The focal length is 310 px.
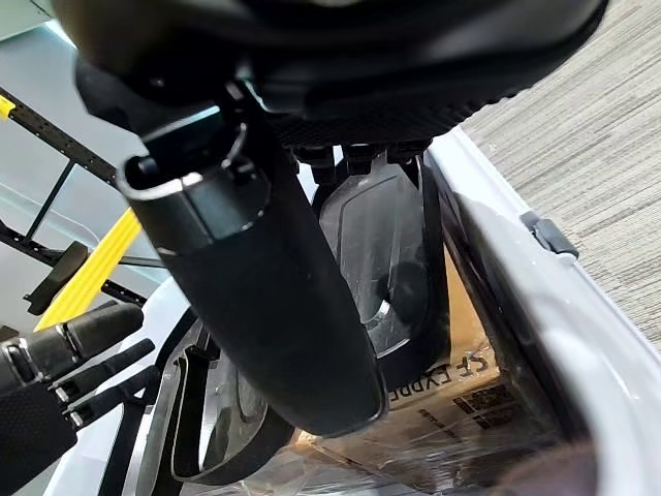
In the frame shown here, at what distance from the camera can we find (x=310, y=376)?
0.082m

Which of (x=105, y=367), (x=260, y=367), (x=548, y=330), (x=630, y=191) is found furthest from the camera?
(x=630, y=191)

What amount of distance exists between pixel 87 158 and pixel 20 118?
0.157 meters

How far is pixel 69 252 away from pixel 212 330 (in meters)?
0.926

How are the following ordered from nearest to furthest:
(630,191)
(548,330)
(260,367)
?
1. (260,367)
2. (548,330)
3. (630,191)

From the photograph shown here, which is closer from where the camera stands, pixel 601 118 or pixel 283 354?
pixel 283 354

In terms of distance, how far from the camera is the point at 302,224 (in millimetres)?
68

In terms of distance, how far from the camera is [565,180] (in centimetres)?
68.8

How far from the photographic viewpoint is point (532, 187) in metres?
0.735

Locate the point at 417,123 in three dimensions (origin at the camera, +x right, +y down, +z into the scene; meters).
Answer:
(0.020, -0.030, 0.071)

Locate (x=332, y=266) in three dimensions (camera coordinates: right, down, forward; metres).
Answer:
(0.001, 0.002, 0.077)

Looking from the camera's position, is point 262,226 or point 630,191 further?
point 630,191

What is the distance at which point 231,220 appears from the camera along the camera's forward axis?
2.28 inches

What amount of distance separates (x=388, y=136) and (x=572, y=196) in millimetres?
765

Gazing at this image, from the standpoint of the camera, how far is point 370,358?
0.093m

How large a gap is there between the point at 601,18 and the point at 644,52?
105.8 centimetres

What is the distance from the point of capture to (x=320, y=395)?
8.7cm

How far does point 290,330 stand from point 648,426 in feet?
0.515

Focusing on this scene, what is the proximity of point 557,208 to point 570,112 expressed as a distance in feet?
0.978

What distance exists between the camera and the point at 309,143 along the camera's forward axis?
79 millimetres

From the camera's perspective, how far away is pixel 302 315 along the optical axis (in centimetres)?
7.2

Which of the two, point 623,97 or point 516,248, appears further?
point 623,97

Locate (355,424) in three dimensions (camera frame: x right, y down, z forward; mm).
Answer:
(8, 52, 98)
